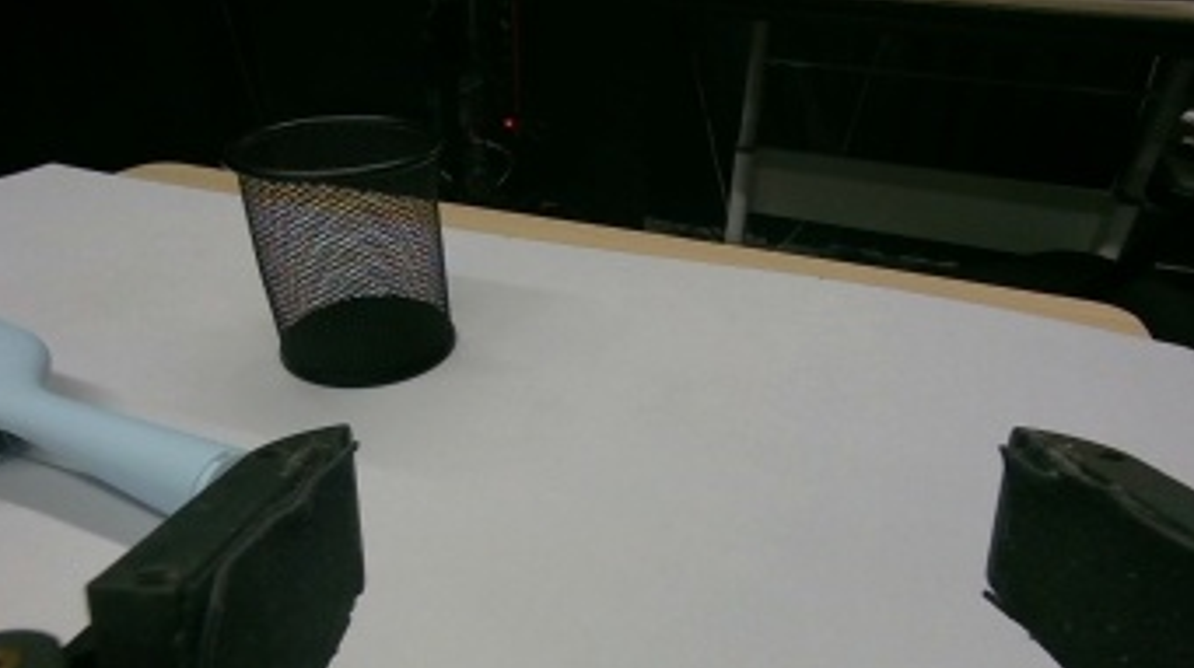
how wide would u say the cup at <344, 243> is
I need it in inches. approximately 3.1 in
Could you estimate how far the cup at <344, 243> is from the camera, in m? approximately 0.305 m
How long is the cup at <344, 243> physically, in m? approximately 0.128 m
